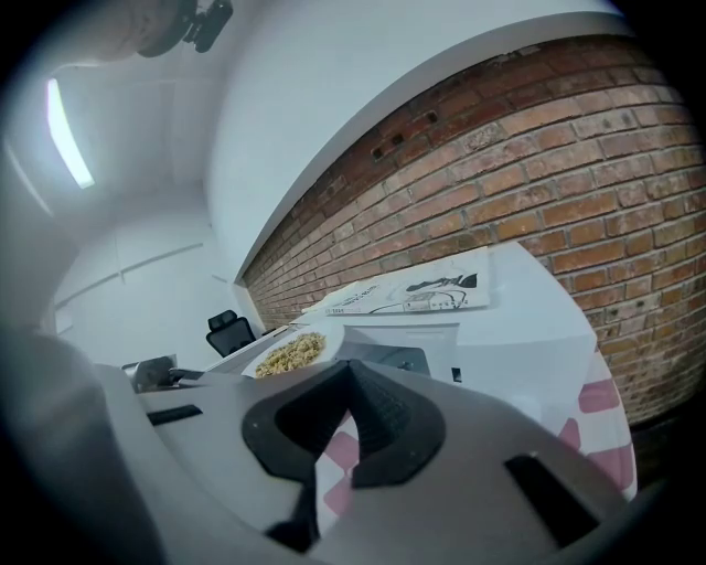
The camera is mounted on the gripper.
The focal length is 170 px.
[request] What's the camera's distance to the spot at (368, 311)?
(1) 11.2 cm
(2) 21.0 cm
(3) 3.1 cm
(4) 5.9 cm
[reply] 2
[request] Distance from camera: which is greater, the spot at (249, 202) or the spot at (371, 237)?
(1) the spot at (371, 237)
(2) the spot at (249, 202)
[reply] 2
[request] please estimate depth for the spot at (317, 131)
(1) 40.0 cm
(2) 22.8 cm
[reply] 1
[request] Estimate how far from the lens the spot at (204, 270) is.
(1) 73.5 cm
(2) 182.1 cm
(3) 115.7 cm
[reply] 2
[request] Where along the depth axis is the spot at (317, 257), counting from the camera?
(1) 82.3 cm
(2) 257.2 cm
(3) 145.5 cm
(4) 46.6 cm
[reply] 1
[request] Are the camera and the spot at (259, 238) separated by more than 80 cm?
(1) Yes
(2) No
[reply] 1
